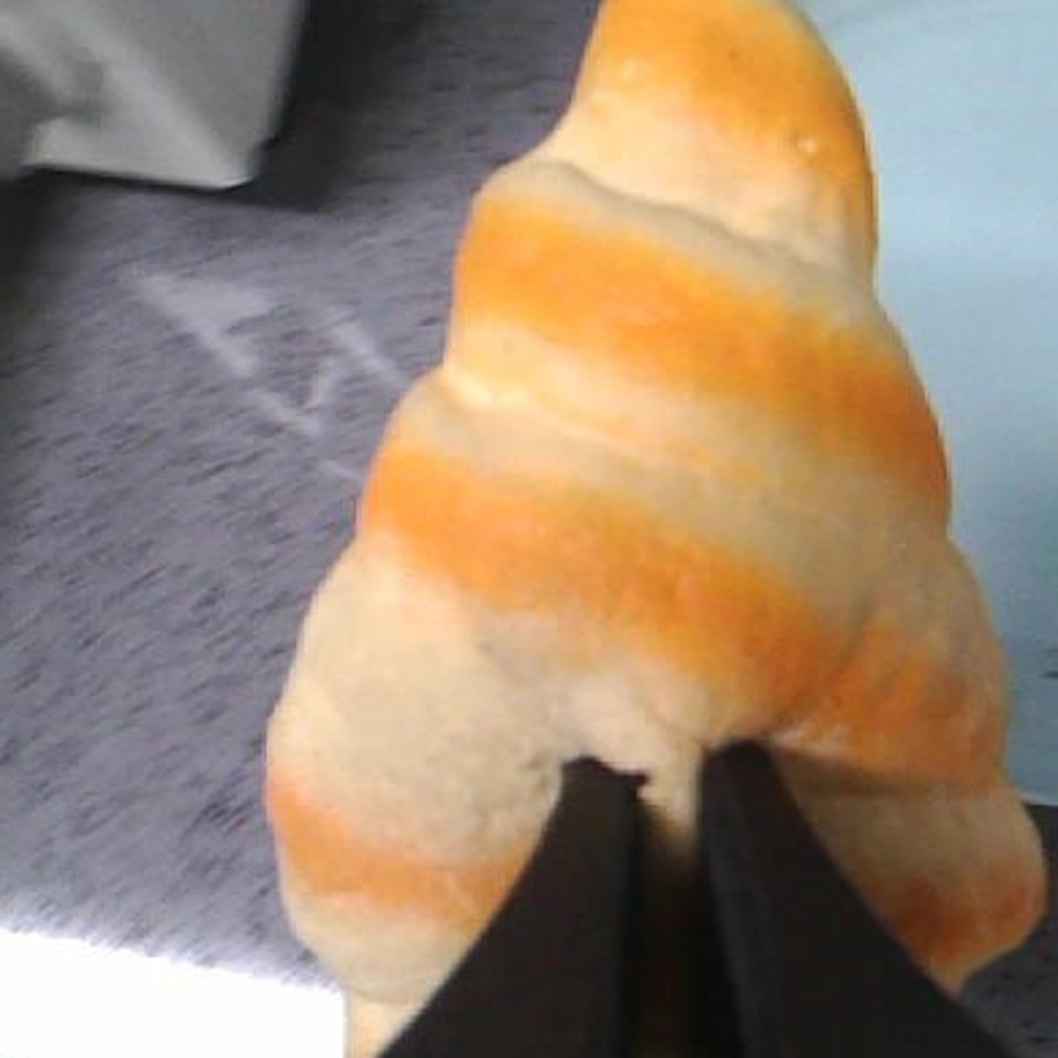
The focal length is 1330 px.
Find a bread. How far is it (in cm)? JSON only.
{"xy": [651, 537], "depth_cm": 11.3}
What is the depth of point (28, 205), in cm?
32.7
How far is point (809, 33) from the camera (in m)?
0.141
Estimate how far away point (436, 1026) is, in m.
0.074
